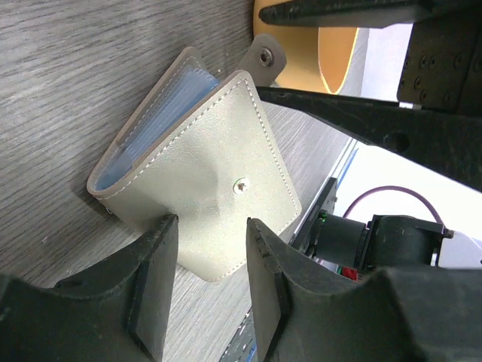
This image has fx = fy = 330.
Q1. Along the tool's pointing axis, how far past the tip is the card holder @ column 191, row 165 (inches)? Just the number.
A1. 0.4

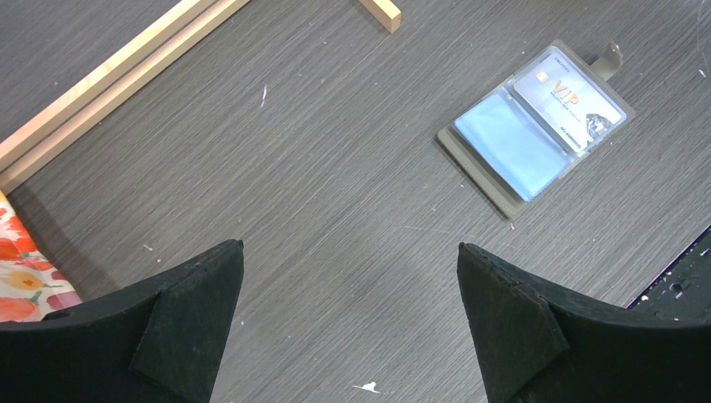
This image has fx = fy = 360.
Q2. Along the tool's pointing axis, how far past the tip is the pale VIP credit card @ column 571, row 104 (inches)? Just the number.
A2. 7.8

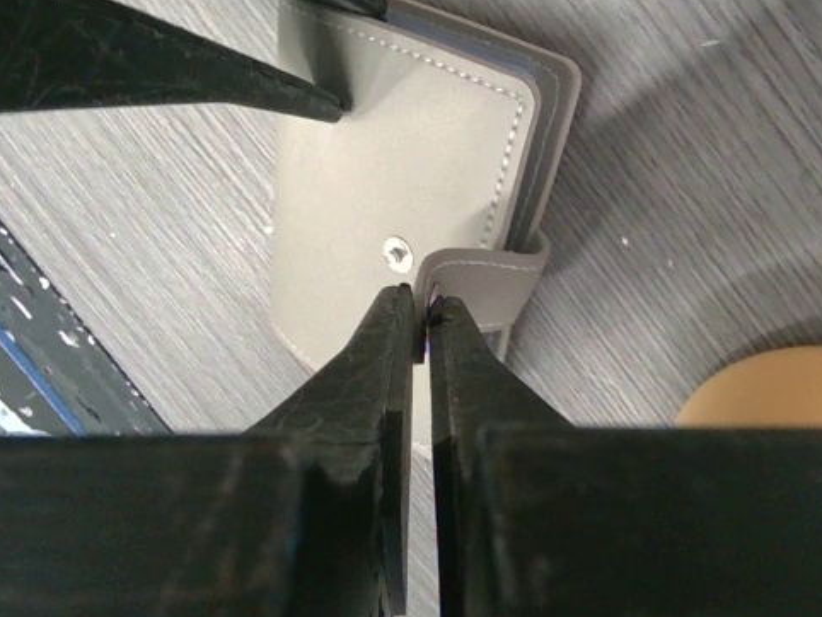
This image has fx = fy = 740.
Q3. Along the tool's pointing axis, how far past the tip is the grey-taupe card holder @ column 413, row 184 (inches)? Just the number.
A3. 1.5

